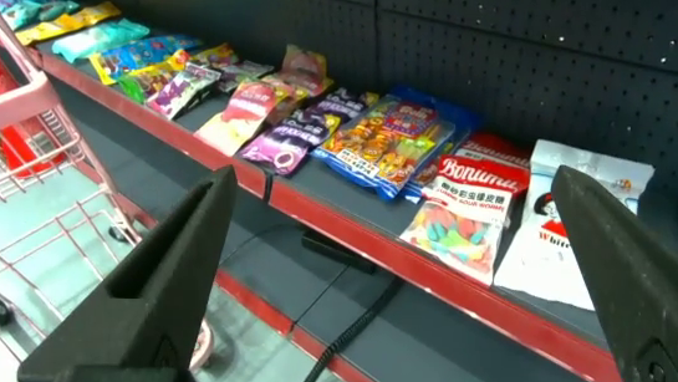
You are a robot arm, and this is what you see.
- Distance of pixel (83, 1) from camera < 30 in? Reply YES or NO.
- NO
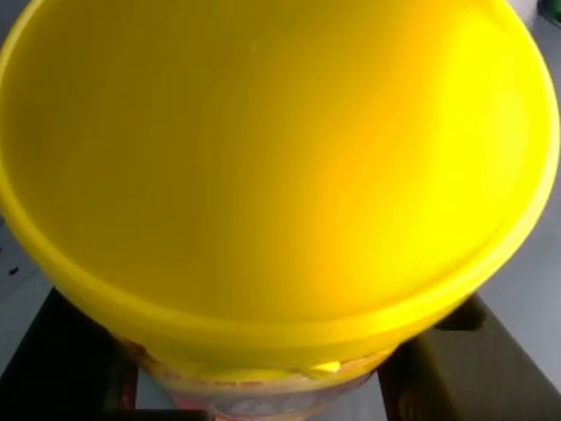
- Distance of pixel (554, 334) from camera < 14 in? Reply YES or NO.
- YES
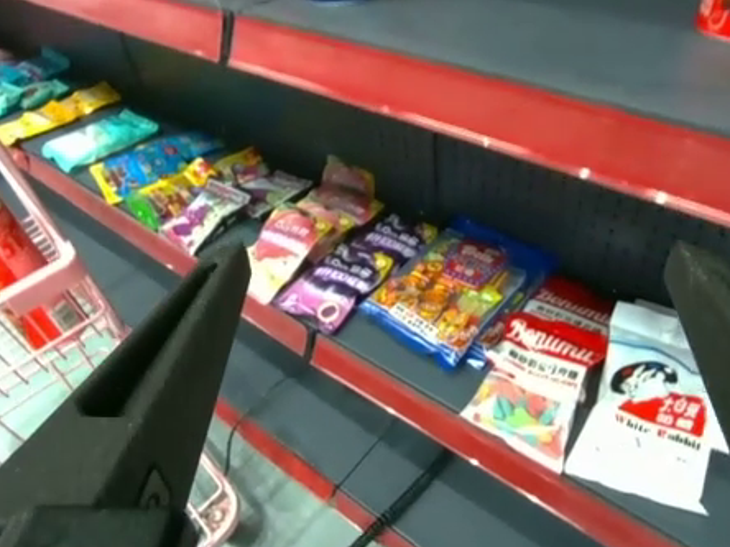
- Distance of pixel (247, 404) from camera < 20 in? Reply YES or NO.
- NO
